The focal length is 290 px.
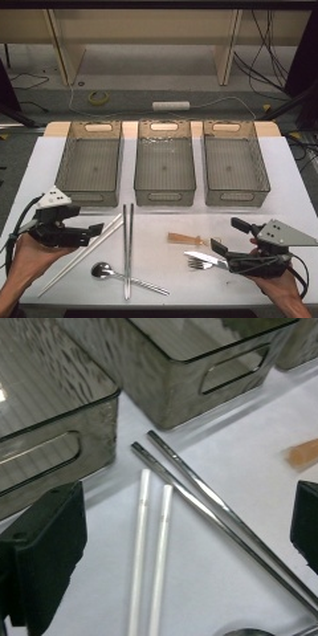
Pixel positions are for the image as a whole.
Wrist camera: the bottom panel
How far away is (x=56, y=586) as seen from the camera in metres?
0.07

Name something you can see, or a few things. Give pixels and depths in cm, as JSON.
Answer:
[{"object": "white chopsticks", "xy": [139, 563], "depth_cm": 20.1}]

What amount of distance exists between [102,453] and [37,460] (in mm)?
56

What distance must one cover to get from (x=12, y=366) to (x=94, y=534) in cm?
19.7

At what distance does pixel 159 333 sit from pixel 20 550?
0.35 meters

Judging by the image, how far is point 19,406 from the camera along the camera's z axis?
26.1cm

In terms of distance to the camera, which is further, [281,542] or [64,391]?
[64,391]

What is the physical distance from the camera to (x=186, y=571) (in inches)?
7.95

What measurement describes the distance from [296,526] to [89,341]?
285 mm

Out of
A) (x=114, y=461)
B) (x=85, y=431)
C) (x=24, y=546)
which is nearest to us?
(x=24, y=546)

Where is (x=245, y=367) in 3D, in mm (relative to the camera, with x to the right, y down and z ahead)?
(102, -128, 334)

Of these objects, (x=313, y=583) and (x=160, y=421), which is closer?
(x=313, y=583)

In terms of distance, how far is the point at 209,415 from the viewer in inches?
11.26

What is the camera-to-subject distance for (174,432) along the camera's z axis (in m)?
0.27

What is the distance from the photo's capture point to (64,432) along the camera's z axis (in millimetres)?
174

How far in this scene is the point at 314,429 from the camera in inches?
11.61

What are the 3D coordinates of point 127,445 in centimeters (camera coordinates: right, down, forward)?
(-2.7, -2.7, 25.5)

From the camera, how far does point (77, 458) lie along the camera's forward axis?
0.667ft
